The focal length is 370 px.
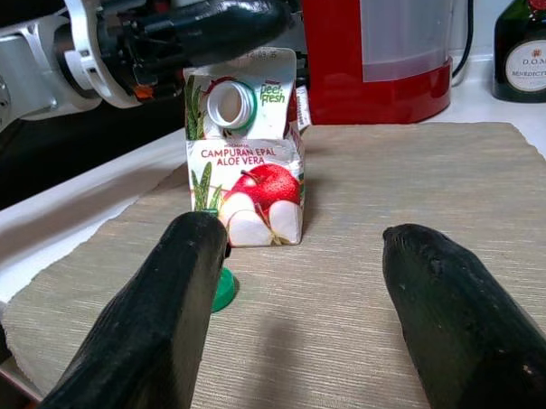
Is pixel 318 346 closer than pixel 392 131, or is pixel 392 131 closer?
pixel 318 346

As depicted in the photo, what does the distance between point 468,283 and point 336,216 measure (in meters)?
0.18

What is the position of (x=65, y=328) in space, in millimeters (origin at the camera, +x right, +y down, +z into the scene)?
(-113, 67, 199)

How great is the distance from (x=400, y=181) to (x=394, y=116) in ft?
0.50

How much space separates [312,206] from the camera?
267mm

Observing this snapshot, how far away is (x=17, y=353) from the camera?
0.21 metres

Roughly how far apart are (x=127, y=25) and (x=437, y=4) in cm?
32.7

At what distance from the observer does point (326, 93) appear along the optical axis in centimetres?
43.1

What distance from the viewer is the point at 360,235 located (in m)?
0.23

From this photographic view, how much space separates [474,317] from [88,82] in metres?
0.26

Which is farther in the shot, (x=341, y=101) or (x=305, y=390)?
(x=341, y=101)

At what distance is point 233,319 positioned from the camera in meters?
0.18

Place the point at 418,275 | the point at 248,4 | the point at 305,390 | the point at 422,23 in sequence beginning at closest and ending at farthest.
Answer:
the point at 418,275 < the point at 305,390 < the point at 248,4 < the point at 422,23

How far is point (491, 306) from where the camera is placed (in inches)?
2.48

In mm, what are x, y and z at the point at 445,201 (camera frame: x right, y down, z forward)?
(117, -2, 248)

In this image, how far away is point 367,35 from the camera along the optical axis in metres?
0.38

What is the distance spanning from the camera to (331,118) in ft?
1.45

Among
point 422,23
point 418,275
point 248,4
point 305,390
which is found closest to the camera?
point 418,275

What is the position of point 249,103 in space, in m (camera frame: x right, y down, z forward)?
(-0.014, -0.057, 0.205)

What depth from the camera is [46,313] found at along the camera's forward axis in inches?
8.39

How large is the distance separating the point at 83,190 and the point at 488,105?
18.91 inches

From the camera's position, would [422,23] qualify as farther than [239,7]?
Yes

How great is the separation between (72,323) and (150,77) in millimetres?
147
